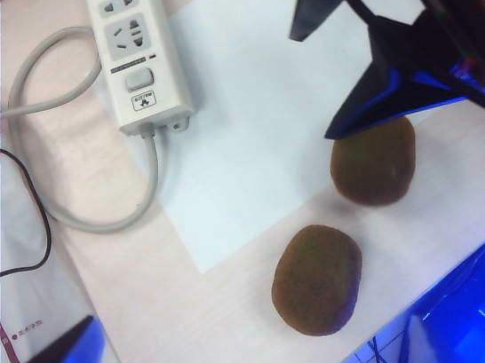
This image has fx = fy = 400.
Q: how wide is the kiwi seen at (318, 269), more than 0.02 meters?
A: Yes.
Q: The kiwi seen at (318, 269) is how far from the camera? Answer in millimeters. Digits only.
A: 256
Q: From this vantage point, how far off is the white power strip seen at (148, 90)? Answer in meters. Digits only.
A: 0.314
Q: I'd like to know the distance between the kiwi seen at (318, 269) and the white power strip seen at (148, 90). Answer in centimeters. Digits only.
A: 18.7
